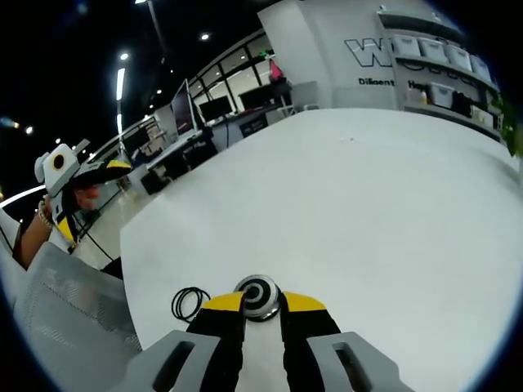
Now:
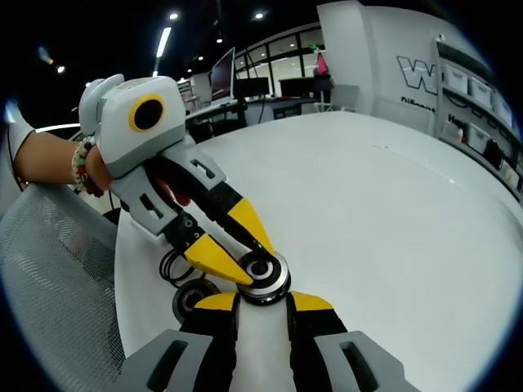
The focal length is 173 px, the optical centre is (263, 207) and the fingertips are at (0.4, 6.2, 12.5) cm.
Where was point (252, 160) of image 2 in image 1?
[230, 188]
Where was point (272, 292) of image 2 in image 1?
[265, 310]
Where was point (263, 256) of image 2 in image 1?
[254, 280]
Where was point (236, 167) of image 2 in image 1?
[216, 199]
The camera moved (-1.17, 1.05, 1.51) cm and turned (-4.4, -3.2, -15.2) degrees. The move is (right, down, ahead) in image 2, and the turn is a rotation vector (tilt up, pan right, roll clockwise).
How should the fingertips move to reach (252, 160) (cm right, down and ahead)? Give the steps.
In image 1: (230, 188)
Lens distortion: small
Corrected for the turn = (230, 188) rotated by (4.4, 3.2, 15.2) degrees = (247, 168)
Parallax in y = 168 − 160 = 8 px, too small to triangulate
Depth by eye ≈ 33.2 cm
Right of the camera ≈ -2.1 cm
Down from the camera ≈ -9.3 cm
From the fingertips = (right, down, depth) − fingertips = (-2.1, -9.3, 33.2) − (0.4, 6.2, 12.5) = (-2.5, -15.5, 20.7) cm
Is that point where the fingertips would close? no
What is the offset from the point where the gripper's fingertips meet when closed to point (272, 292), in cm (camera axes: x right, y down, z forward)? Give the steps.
In image 1: (265, 310)
Lens distortion: too large to triangulate
Depth by eye ≈ 11.1 cm
Right of the camera ≈ 0.6 cm
Down from the camera ≈ 5.9 cm
From the fingertips = (right, down, depth) − fingertips = (0.6, 5.9, 11.1) − (0.4, 6.2, 12.5) = (0.2, -0.3, -1.4) cm
Is that point where the fingertips would close? yes
